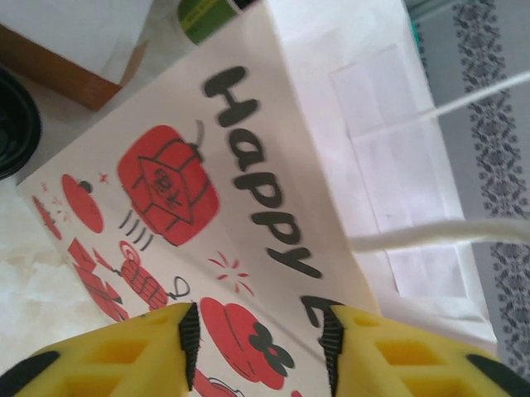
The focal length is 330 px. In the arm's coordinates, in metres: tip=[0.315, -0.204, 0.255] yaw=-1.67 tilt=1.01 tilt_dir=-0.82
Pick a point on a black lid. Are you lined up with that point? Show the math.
Black lid: pixel (19, 113)
Where the gripper would land if lowered vertically: (42, 291)
Gap right in the image ≈ -0.040 m
Gap up in the image ≈ 0.129 m
Image right, in the arm's axes = (cos(yaw), sin(yaw)) = (cos(-1.67), sin(-1.67)) = (-0.099, -0.995)
Image up, in the arm's axes = (-sin(yaw), cos(yaw)) = (0.995, -0.099)
Move = gap right * image right + gap up * image up = -0.040 * (-0.099, -0.995) + 0.129 * (0.995, -0.099) = (0.132, 0.027) m
New position = tip + move = (0.315, -0.204) + (0.132, 0.027) = (0.447, -0.177) m
Distance to move = sqrt(0.132^2 + 0.027^2) = 0.135 m
Lined up (within 0.02 m)? 0.135 >= 0.02, so no
